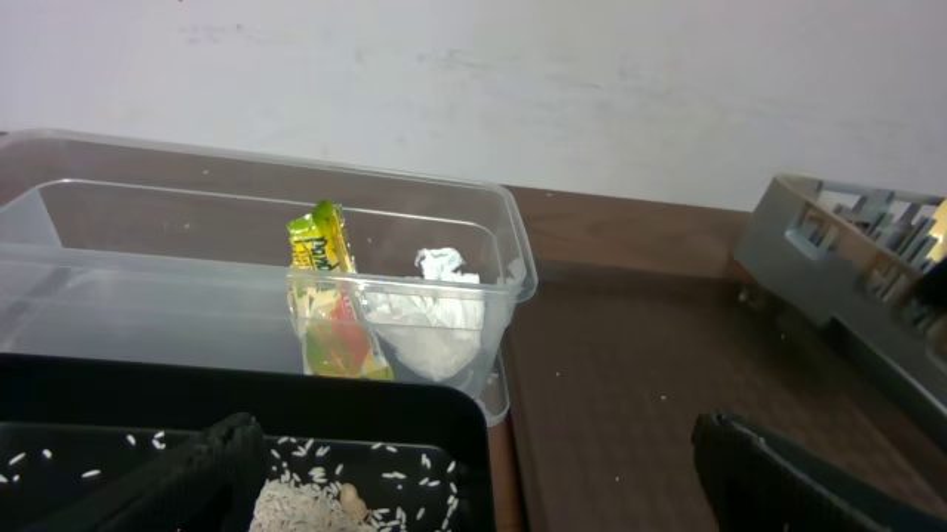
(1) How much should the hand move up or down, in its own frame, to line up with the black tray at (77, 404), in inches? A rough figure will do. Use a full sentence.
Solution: For the arm to point straight at the black tray at (77, 404), its up/down shift in the end effector's frame is 4 inches down.
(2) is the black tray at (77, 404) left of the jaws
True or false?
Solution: true
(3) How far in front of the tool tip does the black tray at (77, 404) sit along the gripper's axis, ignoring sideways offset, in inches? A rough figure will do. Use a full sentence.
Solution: Along the tool axis, the black tray at (77, 404) sits beyond the tool tip by 5 inches.
